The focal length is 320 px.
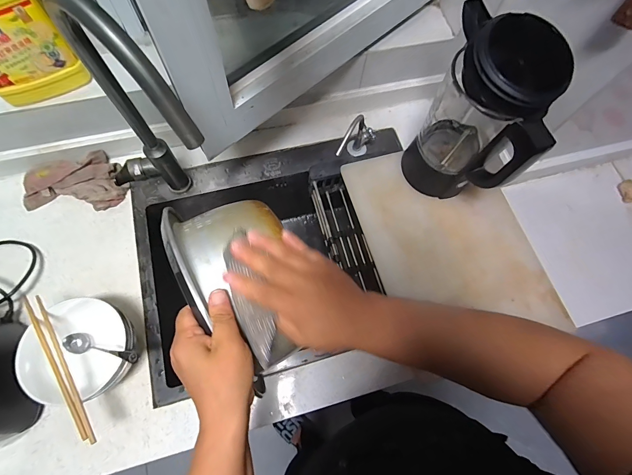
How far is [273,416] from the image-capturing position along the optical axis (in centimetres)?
53.5

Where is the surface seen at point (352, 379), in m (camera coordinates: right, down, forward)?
(0.064, 0.248, 0.553)

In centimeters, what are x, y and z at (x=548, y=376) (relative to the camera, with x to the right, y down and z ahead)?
(20.4, 12.3, 28.3)

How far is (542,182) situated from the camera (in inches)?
27.47

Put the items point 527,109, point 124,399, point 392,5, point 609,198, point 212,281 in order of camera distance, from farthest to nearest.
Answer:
point 609,198, point 392,5, point 124,399, point 527,109, point 212,281

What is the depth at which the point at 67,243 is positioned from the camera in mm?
592

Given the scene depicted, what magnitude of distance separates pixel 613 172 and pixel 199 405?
885 mm

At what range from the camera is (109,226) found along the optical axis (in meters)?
0.613

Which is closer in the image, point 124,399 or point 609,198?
point 124,399

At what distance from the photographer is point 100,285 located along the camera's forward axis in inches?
22.75

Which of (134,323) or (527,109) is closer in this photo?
(527,109)

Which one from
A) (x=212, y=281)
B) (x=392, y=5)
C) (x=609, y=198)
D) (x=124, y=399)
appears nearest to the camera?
(x=212, y=281)

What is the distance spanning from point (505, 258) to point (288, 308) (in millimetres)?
521

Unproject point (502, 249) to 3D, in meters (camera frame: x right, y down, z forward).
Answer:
(0.366, 0.025, 0.635)

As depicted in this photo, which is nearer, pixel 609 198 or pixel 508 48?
pixel 508 48

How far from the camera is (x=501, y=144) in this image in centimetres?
51.1

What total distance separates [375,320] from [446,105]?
51.6 cm

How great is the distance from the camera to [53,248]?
1.923ft

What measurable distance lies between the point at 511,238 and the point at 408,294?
0.242m

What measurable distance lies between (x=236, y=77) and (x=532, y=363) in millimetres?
519

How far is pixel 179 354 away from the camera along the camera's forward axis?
0.264m

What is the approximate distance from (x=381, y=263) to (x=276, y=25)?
1.703 ft

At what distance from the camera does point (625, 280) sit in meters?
0.659
